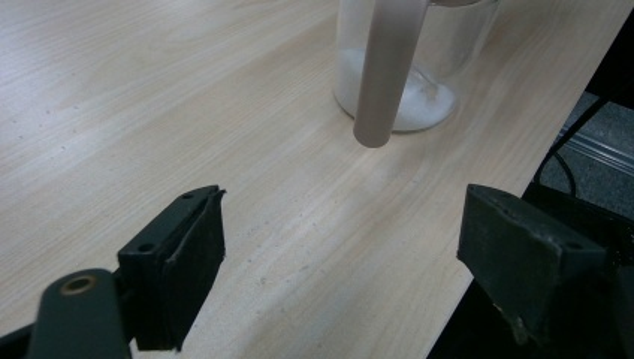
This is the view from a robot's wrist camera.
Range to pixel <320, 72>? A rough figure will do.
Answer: around 0.23 m
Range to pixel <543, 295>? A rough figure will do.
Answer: around 0.06 m
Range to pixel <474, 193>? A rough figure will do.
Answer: around 0.09 m
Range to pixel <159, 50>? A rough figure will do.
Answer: around 0.24 m
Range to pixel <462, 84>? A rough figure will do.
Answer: around 0.22 m
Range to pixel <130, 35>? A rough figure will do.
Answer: around 0.25 m
